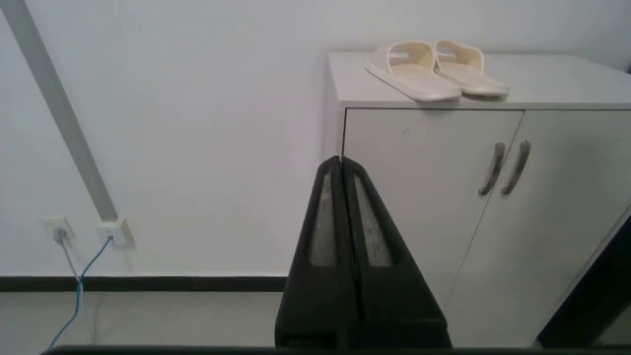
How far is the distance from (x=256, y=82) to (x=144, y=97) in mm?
213

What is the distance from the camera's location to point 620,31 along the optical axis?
591 mm

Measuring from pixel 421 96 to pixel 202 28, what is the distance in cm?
39.3

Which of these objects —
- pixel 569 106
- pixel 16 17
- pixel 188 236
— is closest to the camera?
pixel 569 106

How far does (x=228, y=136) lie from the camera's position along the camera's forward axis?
2.131 ft

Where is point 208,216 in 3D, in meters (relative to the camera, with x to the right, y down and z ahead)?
(-0.246, 0.086, 0.760)

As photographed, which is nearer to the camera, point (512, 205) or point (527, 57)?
point (512, 205)

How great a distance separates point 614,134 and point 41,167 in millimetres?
1002

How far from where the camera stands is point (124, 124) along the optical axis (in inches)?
24.65

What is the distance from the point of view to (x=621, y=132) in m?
0.41

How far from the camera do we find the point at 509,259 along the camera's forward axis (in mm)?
540

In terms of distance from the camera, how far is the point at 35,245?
0.79 metres

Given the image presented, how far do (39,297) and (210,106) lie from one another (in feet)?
2.48

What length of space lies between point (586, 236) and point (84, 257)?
1088mm

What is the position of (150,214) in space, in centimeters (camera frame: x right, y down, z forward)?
(-37.9, 8.1, 74.9)

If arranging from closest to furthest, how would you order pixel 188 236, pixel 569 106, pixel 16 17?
pixel 569 106 < pixel 16 17 < pixel 188 236

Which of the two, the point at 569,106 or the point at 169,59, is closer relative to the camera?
the point at 569,106

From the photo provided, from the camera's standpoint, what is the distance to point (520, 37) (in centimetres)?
58.5

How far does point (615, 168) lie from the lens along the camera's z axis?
443 mm

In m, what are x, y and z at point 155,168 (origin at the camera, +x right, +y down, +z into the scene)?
(-0.334, -0.025, 0.681)

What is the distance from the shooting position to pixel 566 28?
58.2 centimetres

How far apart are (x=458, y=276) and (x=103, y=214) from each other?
0.76 m

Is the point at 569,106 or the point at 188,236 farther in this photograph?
the point at 188,236
